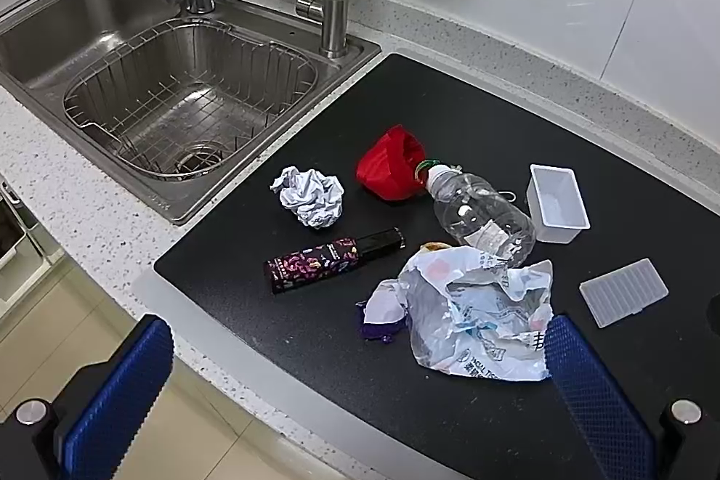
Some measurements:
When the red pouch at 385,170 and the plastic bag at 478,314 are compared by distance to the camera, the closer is the plastic bag.
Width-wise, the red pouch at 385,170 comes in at 2.5 inches.
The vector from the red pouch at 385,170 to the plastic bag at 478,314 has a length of 6.3 inches.
